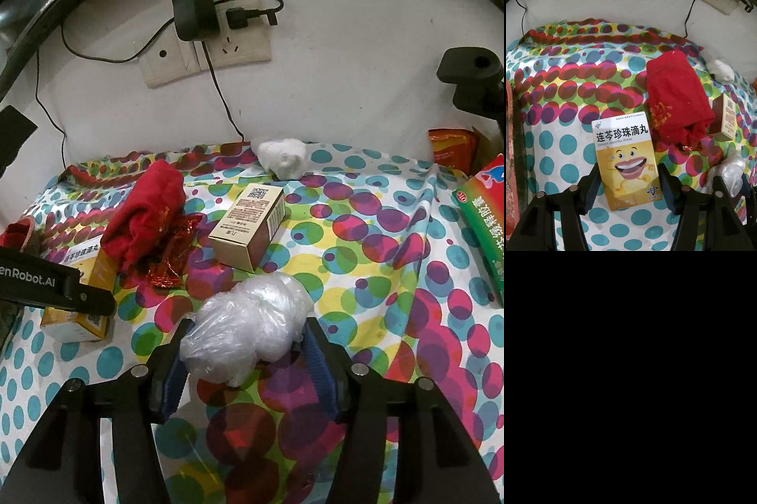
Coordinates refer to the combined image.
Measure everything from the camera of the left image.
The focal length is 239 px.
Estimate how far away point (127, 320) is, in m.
0.15
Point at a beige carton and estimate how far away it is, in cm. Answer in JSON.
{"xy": [247, 229], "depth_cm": 14.7}
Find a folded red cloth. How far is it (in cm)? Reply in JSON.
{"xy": [146, 217], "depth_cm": 14.6}
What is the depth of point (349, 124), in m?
0.23
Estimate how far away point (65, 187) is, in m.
0.36
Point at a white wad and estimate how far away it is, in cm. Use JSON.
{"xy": [283, 157], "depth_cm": 19.9}
